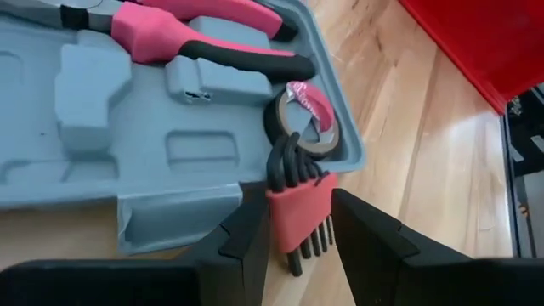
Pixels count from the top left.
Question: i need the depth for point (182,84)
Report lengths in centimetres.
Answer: 11.3 cm.

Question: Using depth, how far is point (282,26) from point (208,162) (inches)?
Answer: 4.0 in.

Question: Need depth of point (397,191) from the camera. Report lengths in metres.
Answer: 0.197 m.

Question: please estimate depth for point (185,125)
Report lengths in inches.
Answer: 4.4 in.

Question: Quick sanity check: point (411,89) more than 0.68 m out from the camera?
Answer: No.

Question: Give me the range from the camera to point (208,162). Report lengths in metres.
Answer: 0.113 m.

